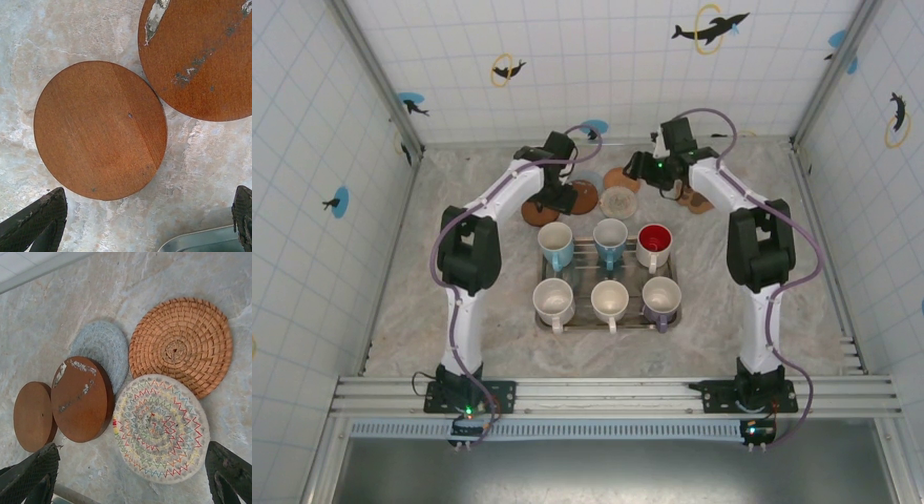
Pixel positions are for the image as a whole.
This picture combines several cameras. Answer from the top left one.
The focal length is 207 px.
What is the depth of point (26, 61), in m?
0.17
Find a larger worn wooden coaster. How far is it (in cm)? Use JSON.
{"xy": [226, 52], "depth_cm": 13.2}
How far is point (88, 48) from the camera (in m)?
0.16
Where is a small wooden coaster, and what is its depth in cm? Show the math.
Pixel: (100, 128)
Endpoints: (39, 99), (161, 161)
Span in the image = √((161 − 39)² + (161 − 99)²) = 137 px
Real span ≈ 10.8 cm
Distance from the camera = focal length × real span ÷ span in the image = 207 × 10.8 ÷ 137 = 16.3 cm
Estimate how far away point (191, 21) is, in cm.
13.0
